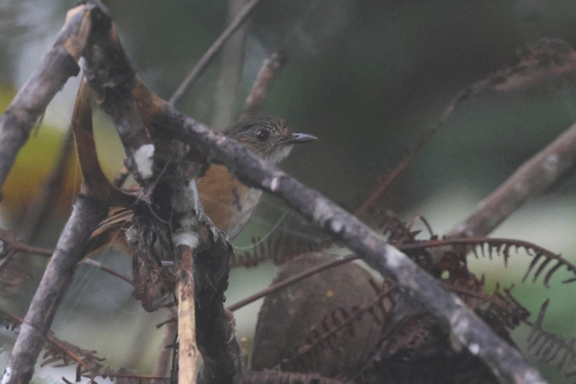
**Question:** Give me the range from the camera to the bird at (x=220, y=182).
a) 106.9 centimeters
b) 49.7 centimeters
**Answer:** b

